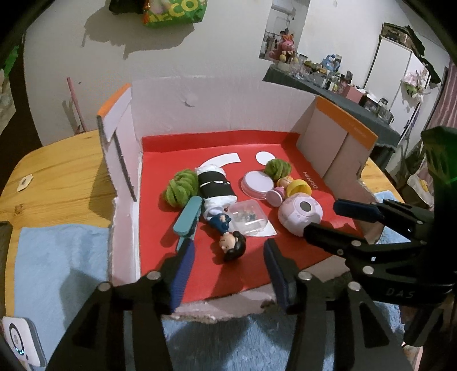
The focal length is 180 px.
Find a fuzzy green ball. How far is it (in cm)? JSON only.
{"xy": [183, 187], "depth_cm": 16.7}
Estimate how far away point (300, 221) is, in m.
0.164
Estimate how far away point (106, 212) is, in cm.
16.8
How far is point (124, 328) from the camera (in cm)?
9.6
